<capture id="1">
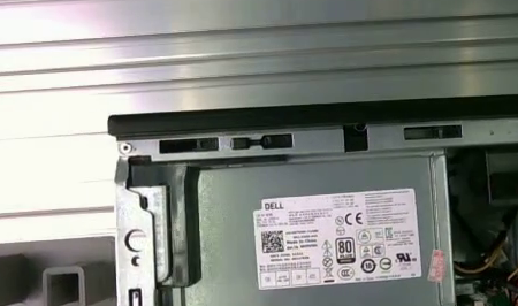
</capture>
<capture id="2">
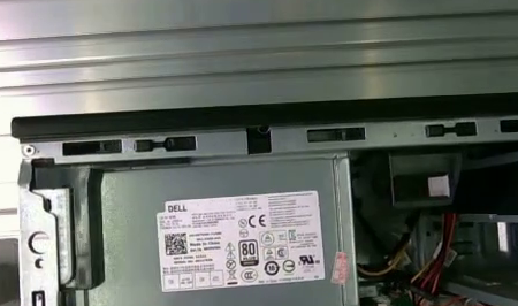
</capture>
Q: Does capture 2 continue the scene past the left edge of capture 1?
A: no
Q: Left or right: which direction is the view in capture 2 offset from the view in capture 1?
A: right
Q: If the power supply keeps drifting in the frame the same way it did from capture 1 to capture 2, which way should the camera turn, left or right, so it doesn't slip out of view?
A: left
